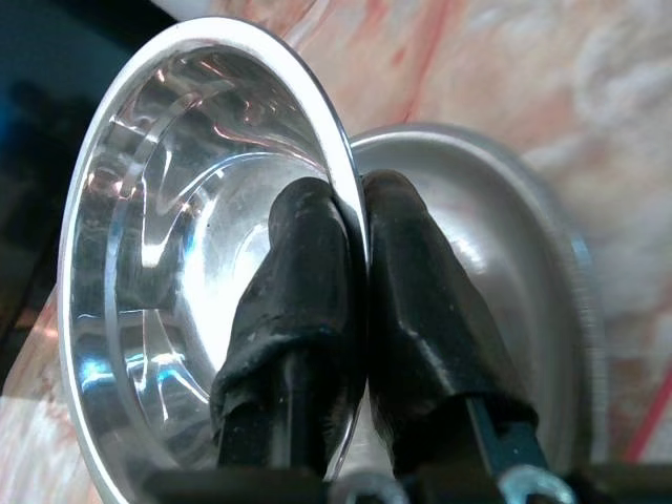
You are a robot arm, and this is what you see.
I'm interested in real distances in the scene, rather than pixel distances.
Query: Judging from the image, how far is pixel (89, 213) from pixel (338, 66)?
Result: 8.5 inches
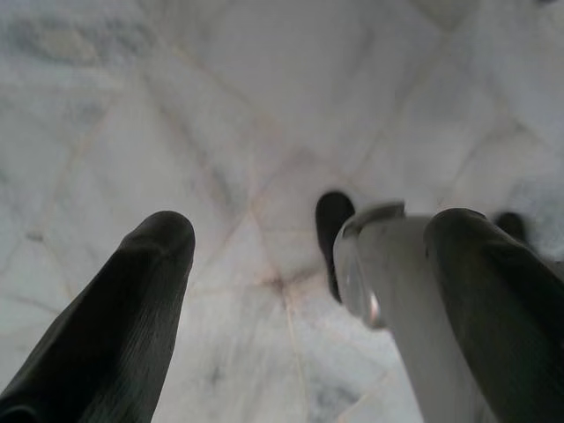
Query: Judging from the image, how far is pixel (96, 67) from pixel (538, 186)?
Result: 29.5 inches
